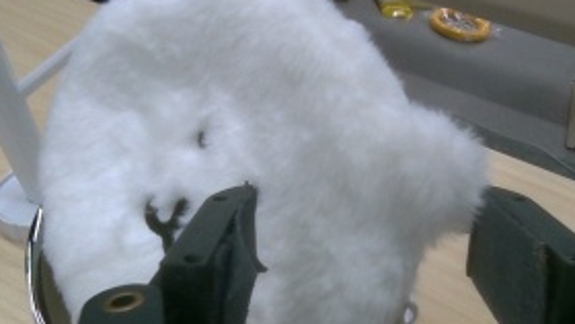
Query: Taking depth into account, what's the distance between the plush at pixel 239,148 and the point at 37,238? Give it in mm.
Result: Straight line: 86 millimeters.
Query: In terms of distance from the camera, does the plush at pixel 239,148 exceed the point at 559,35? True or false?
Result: False
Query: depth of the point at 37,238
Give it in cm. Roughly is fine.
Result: 16 centimeters, roughly.
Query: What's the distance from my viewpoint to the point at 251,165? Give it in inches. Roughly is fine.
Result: It's about 5 inches away.
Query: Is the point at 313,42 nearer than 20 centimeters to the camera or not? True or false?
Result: True
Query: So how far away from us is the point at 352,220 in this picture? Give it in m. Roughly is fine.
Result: Around 0.10 meters.
